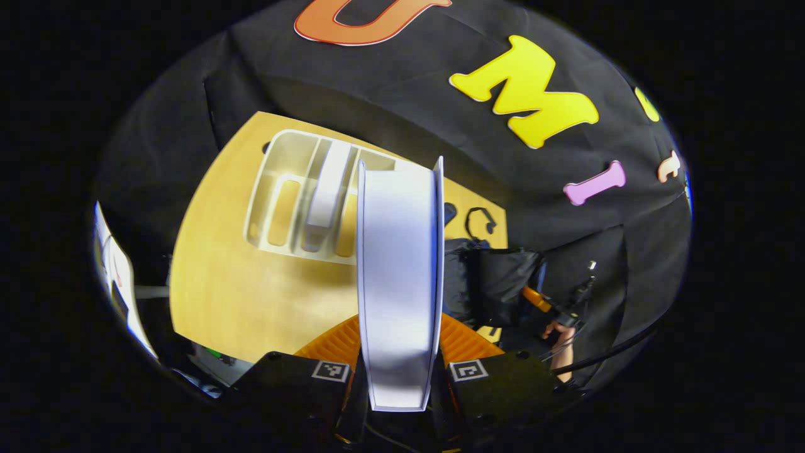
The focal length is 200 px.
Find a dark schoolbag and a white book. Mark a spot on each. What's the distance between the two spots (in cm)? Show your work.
Dark schoolbag: at (497, 284), depth ≈ 48.9 cm
White book: at (400, 277), depth ≈ 9.6 cm
Difference across the image ≈ 30.3 cm
Depth difference = 48.9 - 9.6 = 39.3 cm
Distance = sqrt(difference across the image^2 + depth difference^2) = sqrt(30.3^2 + 39.3^2) = 49.6 cm
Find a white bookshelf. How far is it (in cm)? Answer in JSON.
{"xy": [302, 201], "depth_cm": 41.0}
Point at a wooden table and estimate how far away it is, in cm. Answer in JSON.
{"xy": [251, 302], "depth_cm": 30.7}
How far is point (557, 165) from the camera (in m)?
0.438
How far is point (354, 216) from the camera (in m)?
0.491
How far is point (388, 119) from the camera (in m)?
0.448
